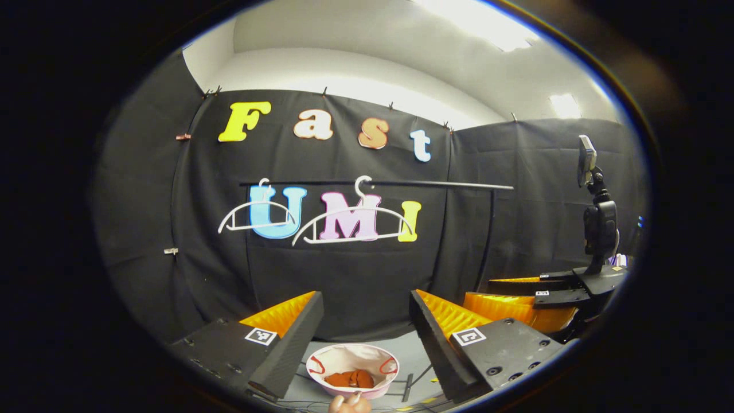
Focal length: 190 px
1. For this image, determine the depth of pixel [508, 161].
39.6 in
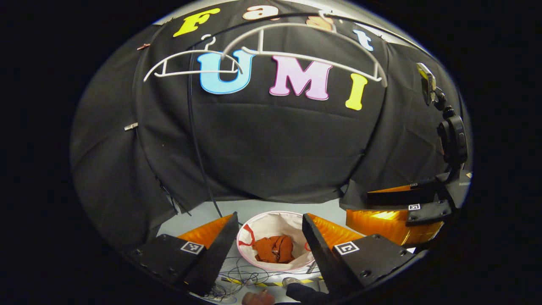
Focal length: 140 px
2. For this image, determine the depth of pixel [238, 180].
41.5 in
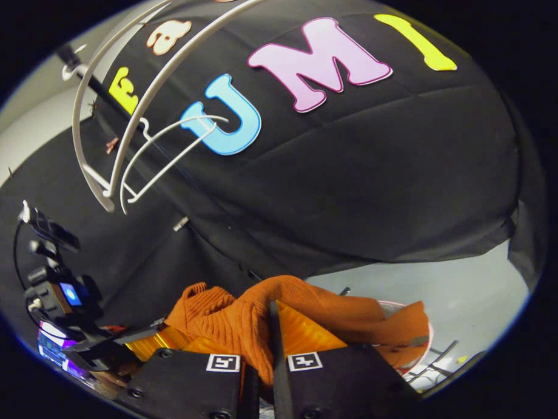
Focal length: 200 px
3. For this image, determine the depth of pixel [353, 277].
46.8 in
